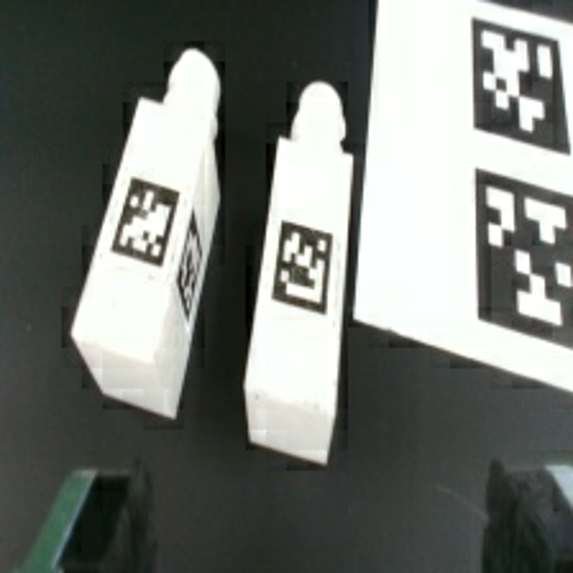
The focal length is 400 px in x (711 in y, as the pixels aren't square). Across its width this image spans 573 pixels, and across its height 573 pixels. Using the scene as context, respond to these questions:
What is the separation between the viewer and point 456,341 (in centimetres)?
17.3

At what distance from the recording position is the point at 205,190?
0.557 feet

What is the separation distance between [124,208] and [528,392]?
166mm

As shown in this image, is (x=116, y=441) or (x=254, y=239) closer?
(x=116, y=441)

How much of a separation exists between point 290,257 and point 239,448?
0.047 meters

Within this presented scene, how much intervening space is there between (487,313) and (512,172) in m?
0.050

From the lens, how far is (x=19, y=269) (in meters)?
0.179

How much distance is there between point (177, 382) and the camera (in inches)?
6.27

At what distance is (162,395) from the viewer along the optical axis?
0.149 m

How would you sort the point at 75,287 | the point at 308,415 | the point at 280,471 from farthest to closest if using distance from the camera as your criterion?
the point at 75,287, the point at 280,471, the point at 308,415

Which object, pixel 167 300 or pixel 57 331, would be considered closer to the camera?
pixel 167 300

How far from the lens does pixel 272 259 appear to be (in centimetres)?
14.7

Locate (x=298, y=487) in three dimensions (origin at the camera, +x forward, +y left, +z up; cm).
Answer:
(15.4, -0.3, -4.4)

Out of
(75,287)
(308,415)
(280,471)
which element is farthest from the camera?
(75,287)

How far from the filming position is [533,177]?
199 millimetres

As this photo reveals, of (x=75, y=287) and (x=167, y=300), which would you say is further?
(x=75, y=287)

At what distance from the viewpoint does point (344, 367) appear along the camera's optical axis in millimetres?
168

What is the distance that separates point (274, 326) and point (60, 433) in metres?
0.090

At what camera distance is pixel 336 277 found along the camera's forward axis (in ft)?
0.477

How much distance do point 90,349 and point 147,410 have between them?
0.029m

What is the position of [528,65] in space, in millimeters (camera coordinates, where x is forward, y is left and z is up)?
(221, -129, 66)

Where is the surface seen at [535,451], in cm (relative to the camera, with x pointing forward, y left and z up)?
(15.9, -9.6, -3.7)
